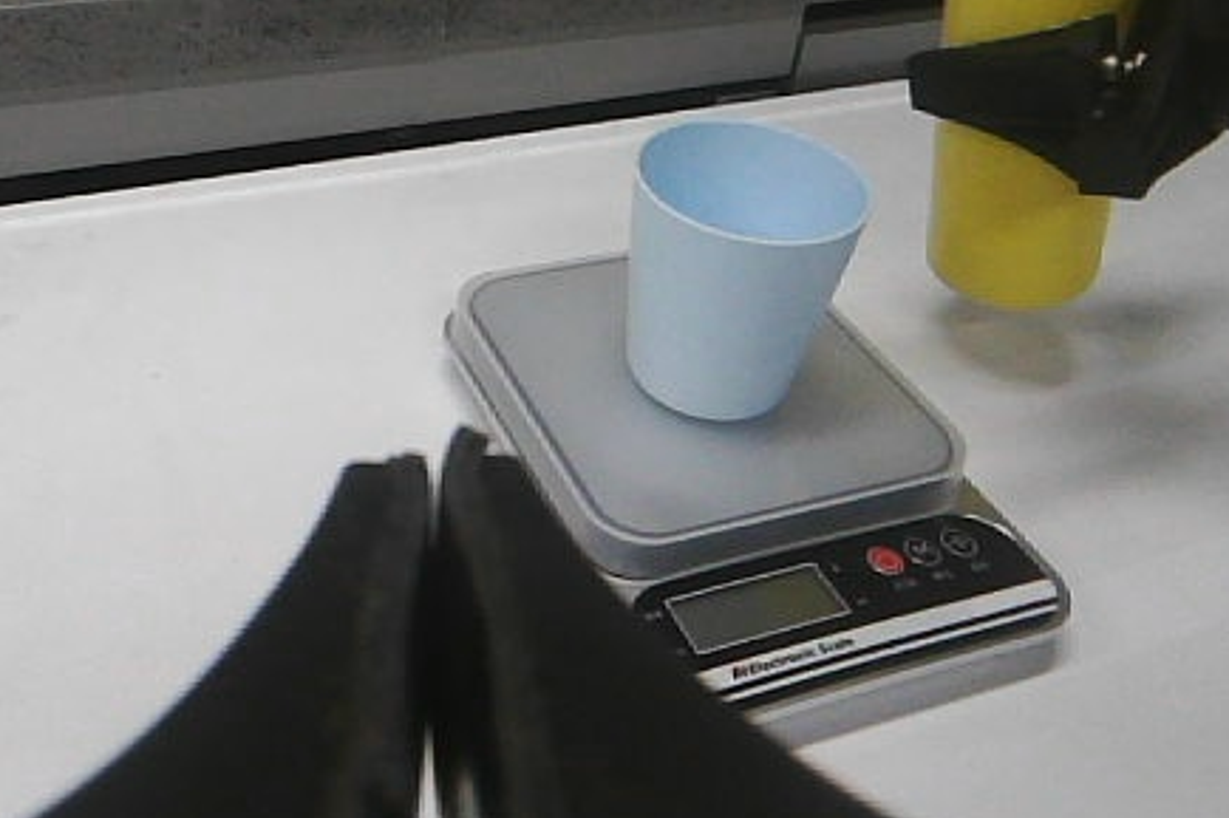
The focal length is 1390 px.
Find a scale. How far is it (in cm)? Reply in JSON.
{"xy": [808, 547], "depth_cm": 45.0}
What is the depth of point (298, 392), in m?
0.528
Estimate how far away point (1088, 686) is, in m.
0.435
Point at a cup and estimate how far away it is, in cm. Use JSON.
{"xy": [751, 213], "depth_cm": 48.2}
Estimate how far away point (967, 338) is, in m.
0.583
